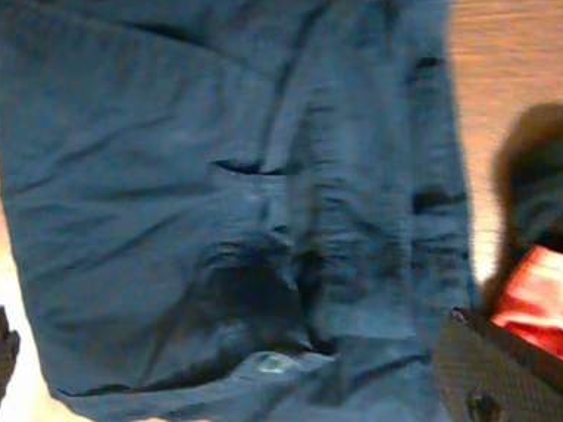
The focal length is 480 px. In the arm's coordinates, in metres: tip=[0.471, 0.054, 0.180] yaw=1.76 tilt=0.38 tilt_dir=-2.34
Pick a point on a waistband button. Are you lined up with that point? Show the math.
Waistband button: pixel (272, 363)
Where the gripper would land: (291, 188)
Offset right in the image ≈ -0.004 m
Offset up in the image ≈ -0.079 m
Image right, in the arm's axes = (cos(yaw), sin(yaw)) = (cos(1.76), sin(1.76)) = (-0.188, 0.982)
Image up, in the arm's axes = (-sin(yaw), cos(yaw)) = (-0.982, -0.188)
Move = offset right × image right + offset up × image up = -0.004 × (-0.188, 0.982) + (-0.079) × (-0.982, -0.188) = (0.078, 0.011) m
Target = tip + move = (0.471, 0.054) + (0.078, 0.011) = (0.549, 0.065) m
Distance to move = √(0.078² + 0.011²) = 0.079 m
Lined up (within 0.02 m)? 0.079 ≥ 0.02, so no
